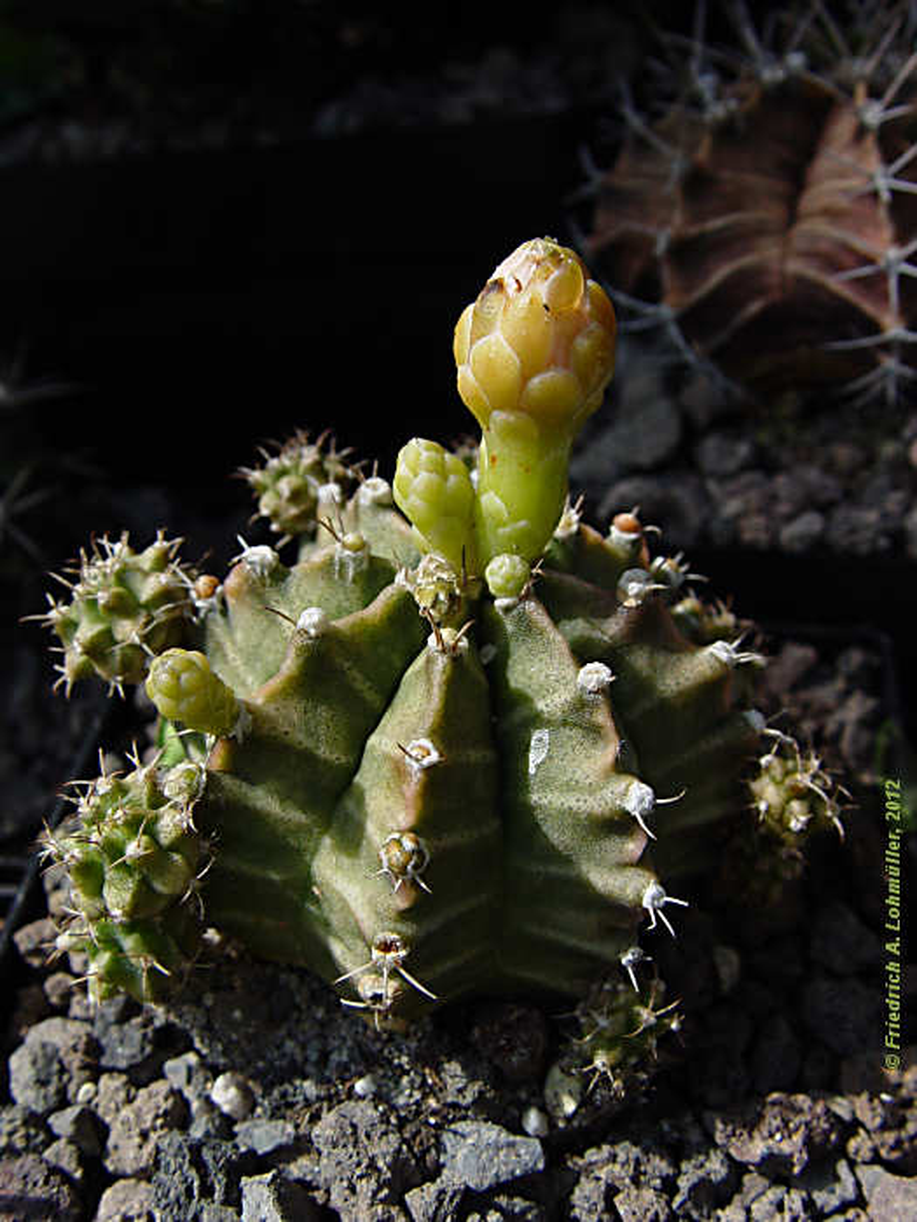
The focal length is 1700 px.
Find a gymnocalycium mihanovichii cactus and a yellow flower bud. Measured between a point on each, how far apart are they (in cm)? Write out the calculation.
Gymnocalycium mihanovichii cactus: at (427, 714), depth ≈ 14.2 cm
Yellow flower bud: at (537, 339), depth ≈ 13.3 cm
Offset in the image plane ≈ 3.1 cm
Depth offset = 14.2 - 13.3 = 0.9 cm
Total distance = sqrt(offset in the image plane^2 + depth offset^2) = sqrt(3.1^2 + 0.9^2) = 3.2 cm
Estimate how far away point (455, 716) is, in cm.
14.3
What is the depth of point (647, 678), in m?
0.155
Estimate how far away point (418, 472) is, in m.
0.141
